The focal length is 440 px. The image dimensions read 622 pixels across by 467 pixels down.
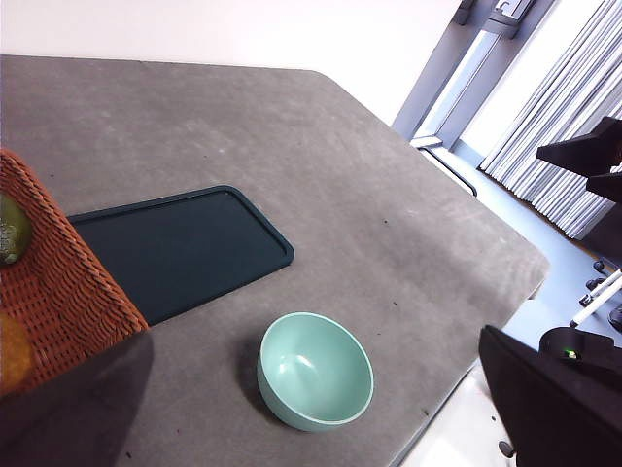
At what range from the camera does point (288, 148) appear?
843 millimetres

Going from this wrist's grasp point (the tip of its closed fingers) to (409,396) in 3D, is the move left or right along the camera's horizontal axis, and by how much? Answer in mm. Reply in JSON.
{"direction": "right", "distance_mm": 107}

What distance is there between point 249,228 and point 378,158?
0.463m

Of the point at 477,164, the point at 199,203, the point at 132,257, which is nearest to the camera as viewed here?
the point at 132,257

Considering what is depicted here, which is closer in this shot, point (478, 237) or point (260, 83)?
point (478, 237)

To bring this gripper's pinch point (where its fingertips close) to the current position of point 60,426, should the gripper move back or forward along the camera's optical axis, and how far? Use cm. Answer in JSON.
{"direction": "back", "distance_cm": 3.8}

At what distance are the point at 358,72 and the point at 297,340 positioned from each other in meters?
1.147

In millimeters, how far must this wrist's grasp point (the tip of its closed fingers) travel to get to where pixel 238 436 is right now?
328

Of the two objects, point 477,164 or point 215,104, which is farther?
point 477,164

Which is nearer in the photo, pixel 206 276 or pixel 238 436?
pixel 238 436

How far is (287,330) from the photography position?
46.7 centimetres

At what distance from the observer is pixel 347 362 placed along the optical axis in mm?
475

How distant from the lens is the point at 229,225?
0.606m

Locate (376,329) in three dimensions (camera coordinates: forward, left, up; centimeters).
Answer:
(58.2, -7.7, -12.6)

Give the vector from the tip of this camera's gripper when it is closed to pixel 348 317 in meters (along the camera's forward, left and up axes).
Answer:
(0.452, -0.038, -0.080)

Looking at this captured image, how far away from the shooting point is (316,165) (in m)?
0.841

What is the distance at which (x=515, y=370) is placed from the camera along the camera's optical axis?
0.334ft

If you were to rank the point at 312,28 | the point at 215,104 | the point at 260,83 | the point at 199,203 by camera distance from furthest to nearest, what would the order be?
the point at 312,28
the point at 260,83
the point at 215,104
the point at 199,203

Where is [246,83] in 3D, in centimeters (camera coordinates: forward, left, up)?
(97.5, 15.9, 33.2)

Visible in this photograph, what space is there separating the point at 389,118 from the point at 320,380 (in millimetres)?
1544

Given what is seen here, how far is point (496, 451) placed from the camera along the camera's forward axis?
1.677 ft

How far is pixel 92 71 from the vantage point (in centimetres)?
74.9

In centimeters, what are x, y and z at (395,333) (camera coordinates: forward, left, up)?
(59.2, -10.3, -13.3)

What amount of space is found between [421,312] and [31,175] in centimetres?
51.2

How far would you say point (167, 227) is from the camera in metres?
0.554

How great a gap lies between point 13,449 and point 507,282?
849 mm

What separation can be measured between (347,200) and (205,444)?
19.58 inches
